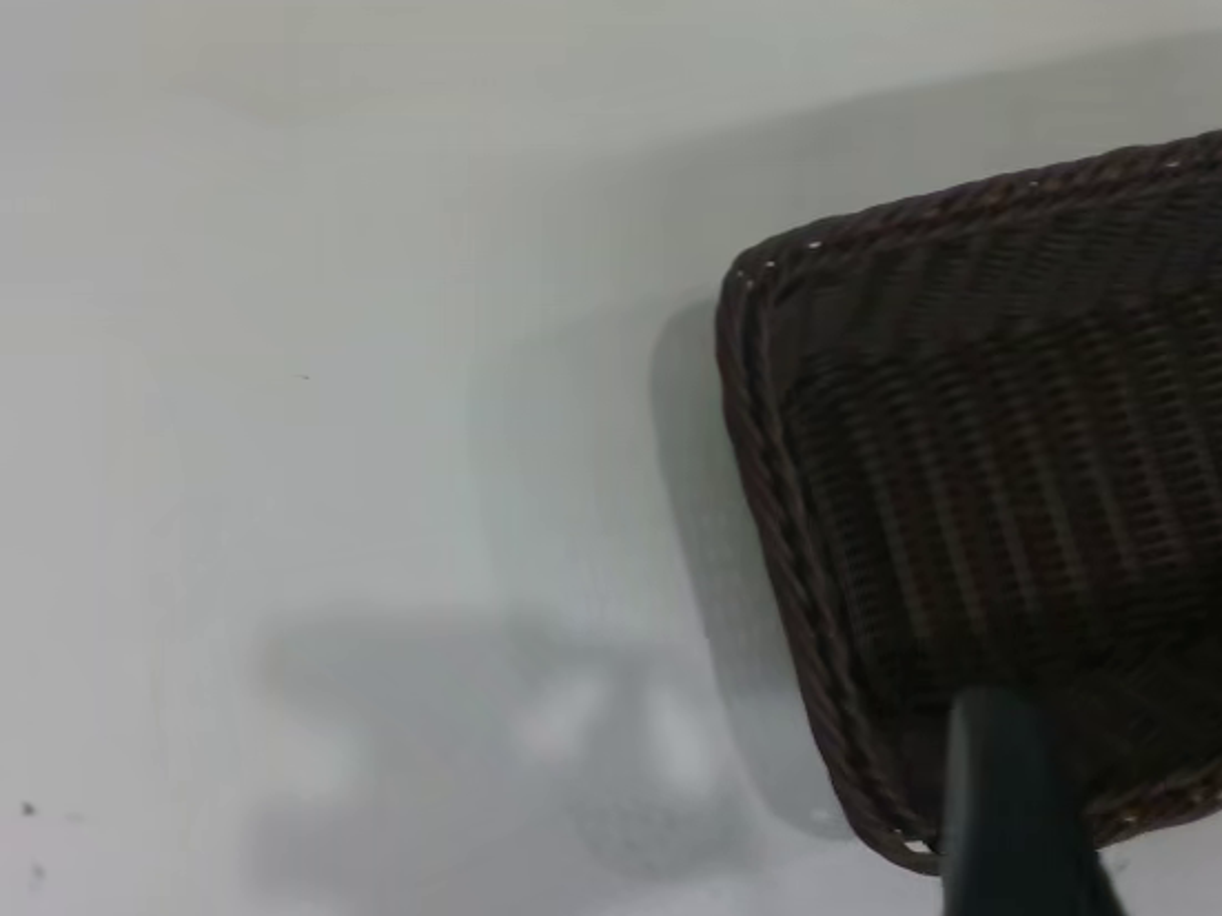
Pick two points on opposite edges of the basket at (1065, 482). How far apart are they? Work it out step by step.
Real span ≈ 20.5 cm
Edges: (1051, 164), (1197, 820)
Apparent span = √((1197 - 1051)² + (820 - 164)²) = 672 px
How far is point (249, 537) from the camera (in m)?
0.469
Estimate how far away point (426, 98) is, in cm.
50.3
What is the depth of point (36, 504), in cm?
45.9
